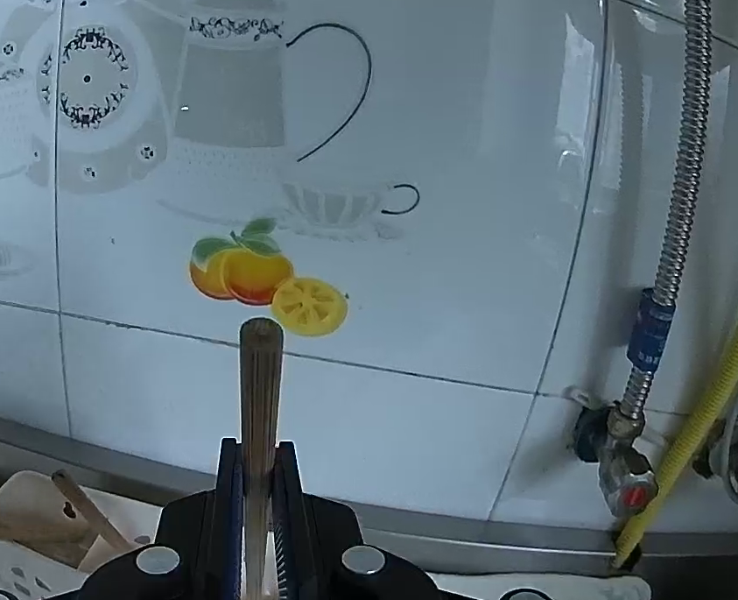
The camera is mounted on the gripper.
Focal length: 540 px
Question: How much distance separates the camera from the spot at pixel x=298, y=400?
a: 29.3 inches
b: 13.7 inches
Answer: b

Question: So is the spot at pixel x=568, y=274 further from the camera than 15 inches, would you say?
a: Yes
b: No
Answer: b

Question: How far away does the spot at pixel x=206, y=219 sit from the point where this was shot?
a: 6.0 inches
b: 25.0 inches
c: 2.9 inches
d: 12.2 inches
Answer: d

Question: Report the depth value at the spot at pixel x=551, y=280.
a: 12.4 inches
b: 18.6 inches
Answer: a

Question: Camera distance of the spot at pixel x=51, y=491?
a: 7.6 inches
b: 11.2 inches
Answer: b

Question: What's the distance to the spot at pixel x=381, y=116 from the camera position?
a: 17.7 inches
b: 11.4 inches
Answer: b

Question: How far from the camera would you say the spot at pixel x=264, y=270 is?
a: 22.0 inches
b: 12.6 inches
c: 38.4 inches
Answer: b

